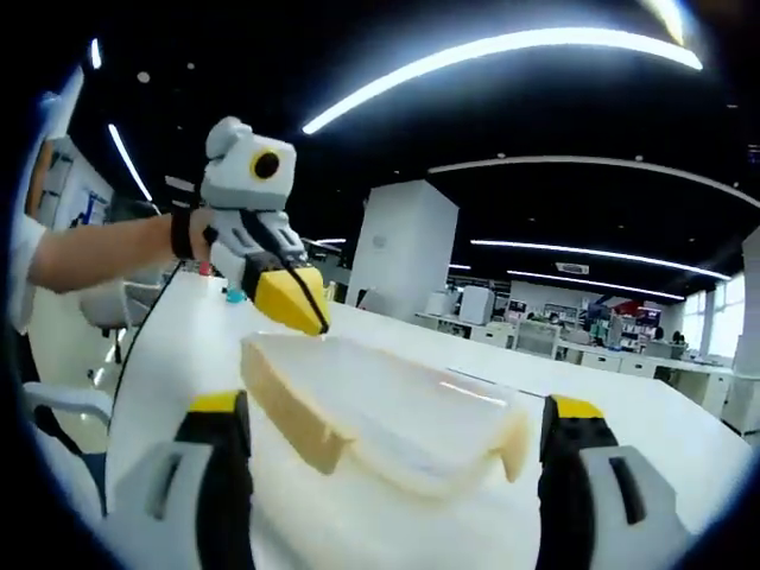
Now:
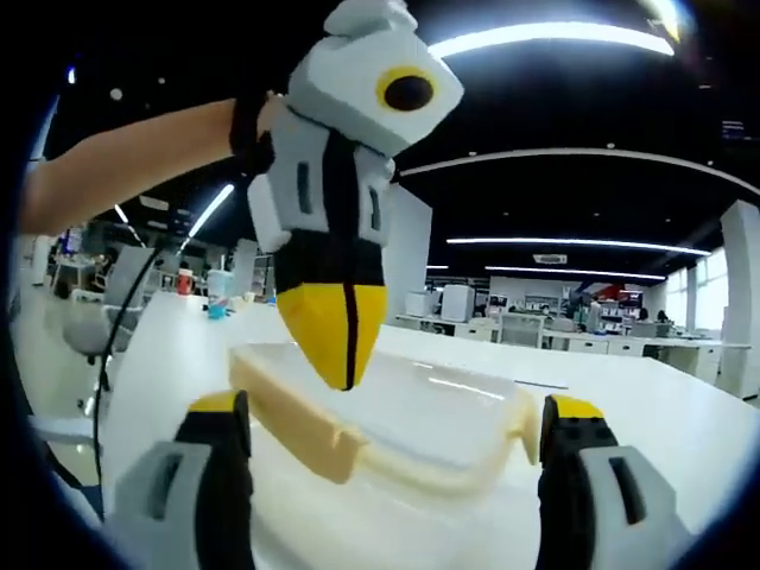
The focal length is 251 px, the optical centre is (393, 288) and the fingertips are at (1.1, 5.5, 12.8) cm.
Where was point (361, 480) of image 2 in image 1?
[349, 474]
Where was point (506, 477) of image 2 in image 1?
[486, 489]
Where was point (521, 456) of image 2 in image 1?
[500, 471]
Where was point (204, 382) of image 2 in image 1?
[217, 368]
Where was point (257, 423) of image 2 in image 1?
[262, 411]
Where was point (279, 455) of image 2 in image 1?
[279, 442]
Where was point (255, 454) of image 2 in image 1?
[257, 447]
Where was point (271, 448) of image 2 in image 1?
[272, 435]
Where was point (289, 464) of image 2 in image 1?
[286, 452]
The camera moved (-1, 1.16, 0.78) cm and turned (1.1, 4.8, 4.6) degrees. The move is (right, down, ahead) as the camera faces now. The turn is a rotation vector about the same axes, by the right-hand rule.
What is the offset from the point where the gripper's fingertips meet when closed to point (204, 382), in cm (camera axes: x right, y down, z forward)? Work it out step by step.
Match in image 1: (217, 368)
Lens distortion: too large to triangulate
Estimated depth ≈ 22.5 cm
Right of the camera ≈ -23.1 cm
Down from the camera ≈ 11.6 cm
From the fingertips = (right, down, depth) - fingertips = (-23.1, 11.6, 22.5) - (1.1, 5.5, 12.8) = (-24.2, 6.1, 9.7) cm
Between the fingers? no
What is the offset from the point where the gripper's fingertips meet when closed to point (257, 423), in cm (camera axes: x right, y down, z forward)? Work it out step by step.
Match in image 1: (262, 411)
Lens distortion: too large to triangulate
Estimated depth ≈ 18.1 cm
Right of the camera ≈ -12.6 cm
Down from the camera ≈ 12.5 cm
From the fingertips = (right, down, depth) - fingertips = (-12.6, 12.5, 18.1) - (1.1, 5.5, 12.8) = (-13.7, 7.0, 5.3) cm
Between the fingers? no
